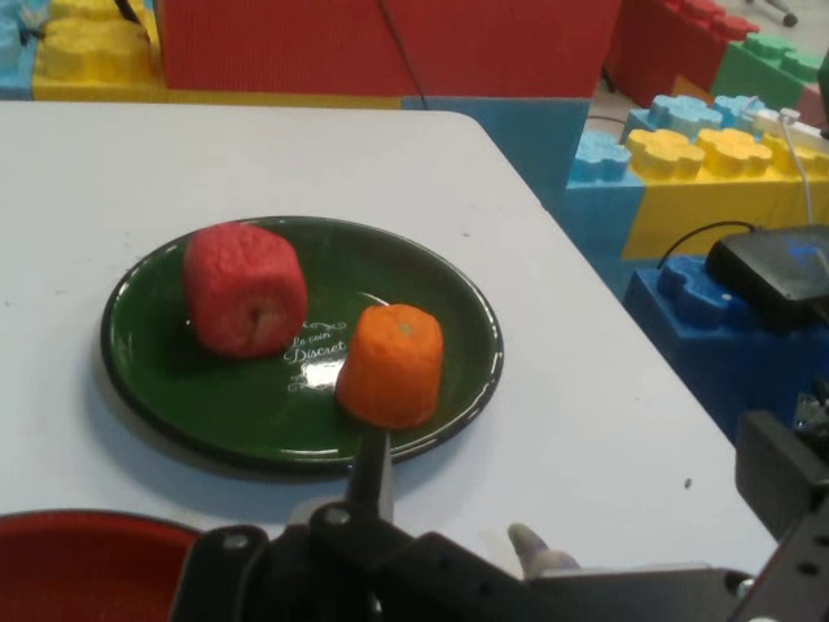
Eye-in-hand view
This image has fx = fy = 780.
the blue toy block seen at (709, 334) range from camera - 39 in
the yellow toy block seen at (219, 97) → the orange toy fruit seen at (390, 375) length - 27 in
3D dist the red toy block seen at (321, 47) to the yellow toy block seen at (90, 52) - 11 in
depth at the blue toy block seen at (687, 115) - 59 in
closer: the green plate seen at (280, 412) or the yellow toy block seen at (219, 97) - the green plate
